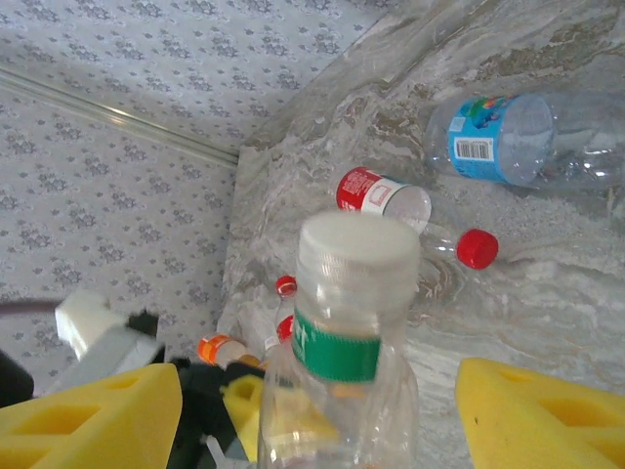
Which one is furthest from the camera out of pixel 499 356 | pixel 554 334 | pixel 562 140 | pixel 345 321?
pixel 499 356

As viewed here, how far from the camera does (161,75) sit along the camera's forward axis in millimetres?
720

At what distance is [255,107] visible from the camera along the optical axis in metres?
0.80

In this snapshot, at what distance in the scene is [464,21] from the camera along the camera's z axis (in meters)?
0.43

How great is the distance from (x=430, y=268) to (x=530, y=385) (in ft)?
1.07

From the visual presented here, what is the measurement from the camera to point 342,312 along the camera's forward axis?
0.12 m

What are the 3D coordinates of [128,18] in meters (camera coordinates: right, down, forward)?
(-0.294, -0.344, 0.598)

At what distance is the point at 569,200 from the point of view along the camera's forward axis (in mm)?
297

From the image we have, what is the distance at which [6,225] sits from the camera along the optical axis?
67.7 cm

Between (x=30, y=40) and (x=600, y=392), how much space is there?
0.88m

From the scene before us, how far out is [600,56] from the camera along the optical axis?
30.3 centimetres

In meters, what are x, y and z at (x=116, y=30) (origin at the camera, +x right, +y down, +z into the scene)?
(-0.325, -0.337, 0.623)

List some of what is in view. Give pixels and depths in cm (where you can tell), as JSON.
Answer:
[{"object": "white-capped bottle", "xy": [355, 292]}, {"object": "blue label", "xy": [478, 151], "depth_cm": 29.9}]

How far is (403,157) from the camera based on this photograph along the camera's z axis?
46.2 cm

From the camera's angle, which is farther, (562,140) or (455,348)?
(455,348)

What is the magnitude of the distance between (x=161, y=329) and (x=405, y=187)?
633mm

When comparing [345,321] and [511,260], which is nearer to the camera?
[345,321]

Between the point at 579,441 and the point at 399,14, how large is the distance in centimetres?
59.3
